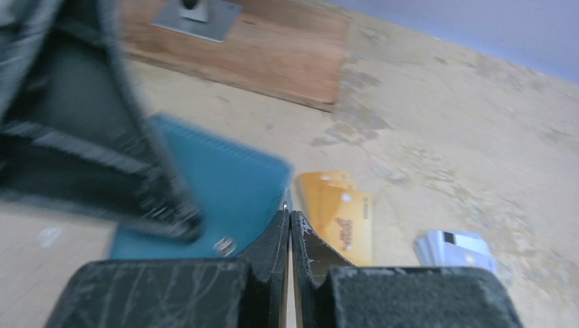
I'd like the distance from the camera to pixel (x=231, y=35). (in centimeters)
Answer:
41.7 centimetres from the camera.
Depth-wise, which is further back, pixel (x=278, y=17) or pixel (x=176, y=208)?
Answer:
Pixel (x=278, y=17), it's more distant.
I need the actual distance from pixel (x=146, y=237) to pixel (x=563, y=181), not the on-screen one. (in centimeters)
Answer:
My estimate is 50.4 centimetres.
does pixel (x=315, y=64) sit closer to the lens than pixel (x=468, y=46) does
Answer:
yep
Ranking pixel (x=146, y=237) and pixel (x=563, y=181) by distance from the camera, which comes out farther?
Answer:
Pixel (x=563, y=181) is the farther one.
Give an estimate of the distance between pixel (x=278, y=17) and pixel (x=176, y=208). (in centimeters)
Answer:
~42.0 centimetres
How far is pixel (x=315, y=64) located from pixel (x=231, y=35)? (in centimeters)
Answer:
I'd say 12.6 centimetres.
